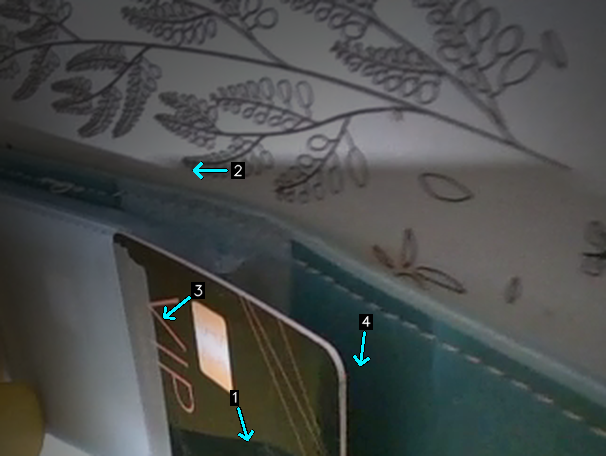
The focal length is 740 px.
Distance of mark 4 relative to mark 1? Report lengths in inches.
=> 0.8 inches
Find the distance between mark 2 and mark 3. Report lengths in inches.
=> 0.9 inches
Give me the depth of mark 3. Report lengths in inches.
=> 4.3 inches
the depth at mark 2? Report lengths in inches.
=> 4.5 inches
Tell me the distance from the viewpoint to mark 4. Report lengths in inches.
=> 3.7 inches
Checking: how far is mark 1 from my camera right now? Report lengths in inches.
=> 4.0 inches
